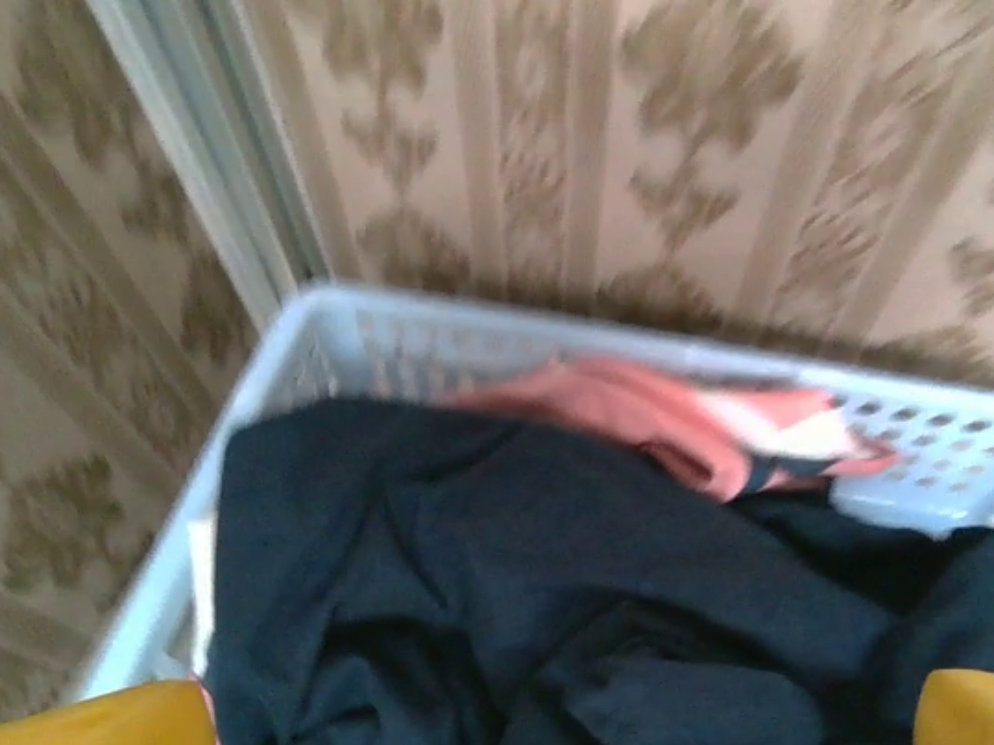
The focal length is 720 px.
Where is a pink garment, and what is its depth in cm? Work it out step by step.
Position in the image: (597, 398)
Endpoints: (457, 398), (892, 463)
Apparent size = √((892 - 457)² + (463 - 398)²) = 440 px
Real size ≈ 18.6 cm
Distance from the camera = focal length × real size / apparent size = 720 × 18.6 / 440 = 30.4 cm
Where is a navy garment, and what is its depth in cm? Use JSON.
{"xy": [505, 610], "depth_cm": 24.1}
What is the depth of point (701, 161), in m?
0.31
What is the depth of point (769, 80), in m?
0.27
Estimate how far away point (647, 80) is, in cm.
28.2
